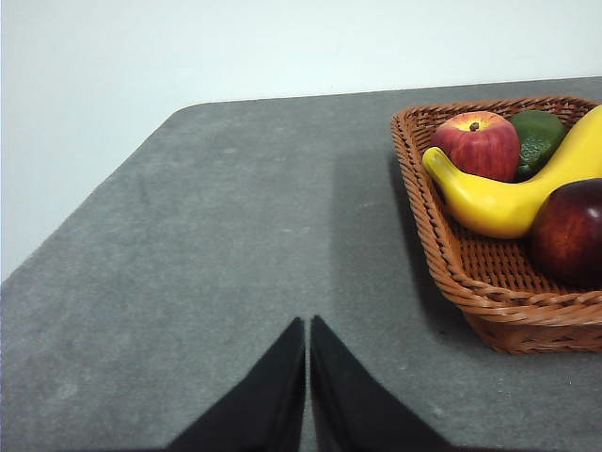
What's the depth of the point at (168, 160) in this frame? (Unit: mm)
532 millimetres
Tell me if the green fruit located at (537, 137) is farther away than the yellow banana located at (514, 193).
yes
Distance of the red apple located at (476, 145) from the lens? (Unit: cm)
32.4 centimetres
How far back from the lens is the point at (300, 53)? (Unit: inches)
26.4 inches
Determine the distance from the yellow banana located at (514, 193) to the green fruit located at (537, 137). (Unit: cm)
9.7 centimetres
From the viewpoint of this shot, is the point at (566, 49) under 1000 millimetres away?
yes
